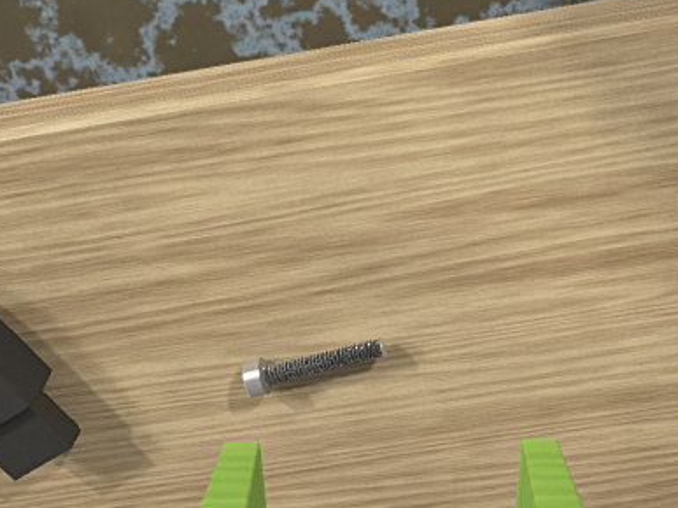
What's the approach distance from the fingertips to the bolt seen at 303,365?
about 52 mm

Along the approach axis, how far is pixel 414,70 ahead of the jaws?
about 61 mm

How far across, left or right, is the bolt seen at 303,365 from the jaws?
left: 21 mm

